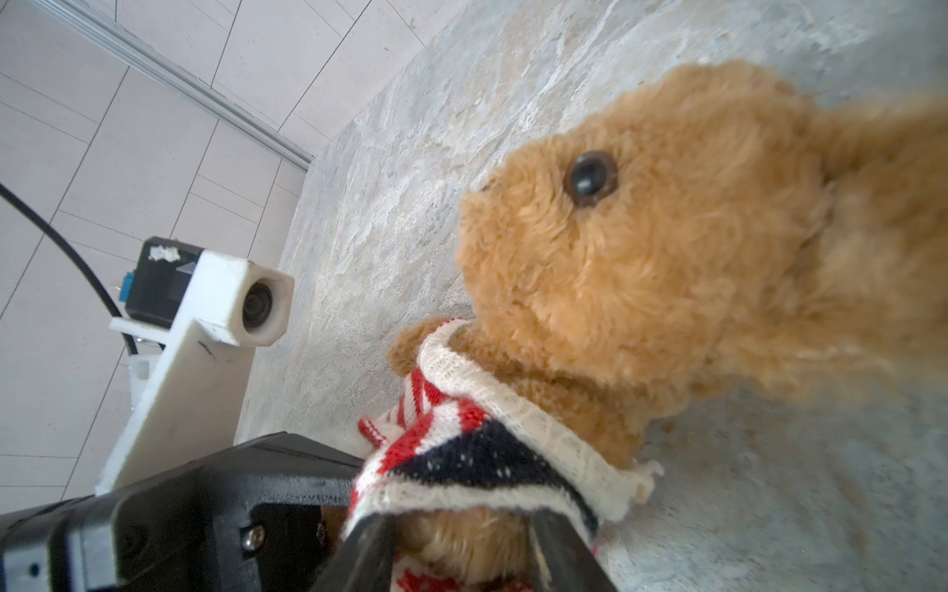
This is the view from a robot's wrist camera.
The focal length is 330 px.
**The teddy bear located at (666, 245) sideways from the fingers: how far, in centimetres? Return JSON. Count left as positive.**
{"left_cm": -5.0}

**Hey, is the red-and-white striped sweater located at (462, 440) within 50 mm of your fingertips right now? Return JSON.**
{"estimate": true}

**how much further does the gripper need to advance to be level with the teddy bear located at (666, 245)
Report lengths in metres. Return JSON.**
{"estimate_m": 0.013}

